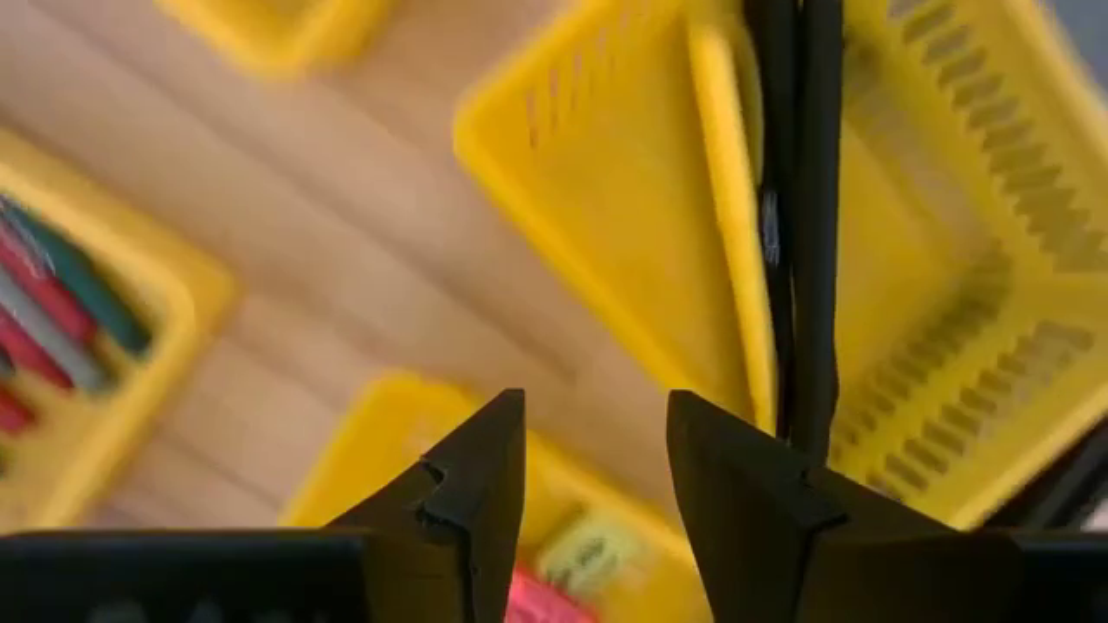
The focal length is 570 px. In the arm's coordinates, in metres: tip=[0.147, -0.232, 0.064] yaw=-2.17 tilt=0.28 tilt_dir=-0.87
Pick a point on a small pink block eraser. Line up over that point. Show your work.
Small pink block eraser: at (525, 594)
Spot straight below the gripper: (569, 353)
Gap right in the image: about -0.014 m
Gap up in the image: about -0.077 m
Image right, in the arm's axes = (cos(yaw), sin(yaw)) = (cos(-2.17), sin(-2.17)) = (-0.564, -0.826)
Image up, in the arm's axes = (-sin(yaw), cos(yaw)) = (0.826, -0.564)
Move = gap right * image right + gap up * image up = -0.014 * (-0.564, -0.826) + (-0.077) * (0.826, -0.564) = (-0.056, 0.055) m
Goal = tip + move = (0.147, -0.232) + (-0.056, 0.055) = (0.091, -0.177) m
Distance to move = sqrt((-0.056)^2 + 0.055^2) = 0.078 m
Lined up before the move (within 0.02 m)? 0.078 >= 0.02, so no
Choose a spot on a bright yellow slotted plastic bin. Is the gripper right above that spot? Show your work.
Bright yellow slotted plastic bin: at (63, 459)
Spot straight below the gripper: (569, 353)
Gap right in the image: about -0.152 m
Gap up in the image: about -0.030 m
Image right, in the arm's axes = (cos(yaw), sin(yaw)) = (cos(-2.17), sin(-2.17)) = (-0.564, -0.826)
Image up, in the arm's axes = (-sin(yaw), cos(yaw)) = (0.826, -0.564)
Move = gap right * image right + gap up * image up = -0.152 * (-0.564, -0.826) + (-0.030) * (0.826, -0.564) = (0.061, 0.142) m
Goal = tip + move = (0.147, -0.232) + (0.061, 0.142) = (0.208, -0.090) m
Distance to move = sqrt(0.061^2 + 0.142^2) = 0.155 m
Lined up (within 0.02 m)? 0.155 >= 0.02, so no
